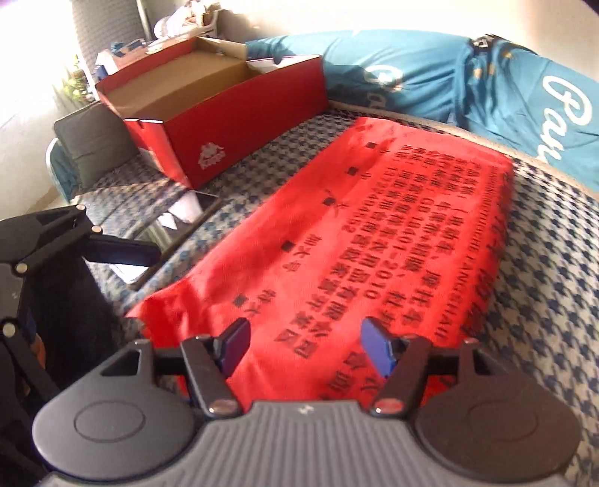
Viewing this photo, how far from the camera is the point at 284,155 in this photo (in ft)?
1.33

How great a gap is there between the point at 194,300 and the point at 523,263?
29.8 centimetres

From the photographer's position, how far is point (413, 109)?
1.299 ft

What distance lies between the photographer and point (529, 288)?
0.18 m

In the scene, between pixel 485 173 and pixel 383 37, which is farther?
pixel 383 37

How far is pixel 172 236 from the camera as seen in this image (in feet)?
1.03

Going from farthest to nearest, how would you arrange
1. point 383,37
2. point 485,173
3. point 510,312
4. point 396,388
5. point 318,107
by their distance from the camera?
point 318,107 → point 383,37 → point 485,173 → point 510,312 → point 396,388

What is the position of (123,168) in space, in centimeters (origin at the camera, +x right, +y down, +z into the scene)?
(-42.2, -21.0, 52.2)

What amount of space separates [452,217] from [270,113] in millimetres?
344

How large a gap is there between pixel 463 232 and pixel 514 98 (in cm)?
27.6

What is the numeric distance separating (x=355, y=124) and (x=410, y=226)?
191mm

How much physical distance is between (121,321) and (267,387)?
0.20 metres

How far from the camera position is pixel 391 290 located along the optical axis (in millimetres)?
186

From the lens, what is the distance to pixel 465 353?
74mm

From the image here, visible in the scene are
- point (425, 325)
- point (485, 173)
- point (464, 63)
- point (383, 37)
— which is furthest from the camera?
point (383, 37)

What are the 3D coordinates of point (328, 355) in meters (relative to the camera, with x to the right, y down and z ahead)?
(0.014, 0.061, 0.167)

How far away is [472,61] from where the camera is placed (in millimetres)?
280

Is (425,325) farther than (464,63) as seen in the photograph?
No

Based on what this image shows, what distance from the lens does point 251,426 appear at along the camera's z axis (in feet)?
0.16

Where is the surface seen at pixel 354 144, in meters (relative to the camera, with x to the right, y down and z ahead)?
(0.059, -0.135, 0.309)

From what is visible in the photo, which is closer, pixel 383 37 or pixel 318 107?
pixel 383 37

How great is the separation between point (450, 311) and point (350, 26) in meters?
0.61

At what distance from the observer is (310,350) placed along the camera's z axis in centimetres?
17.2
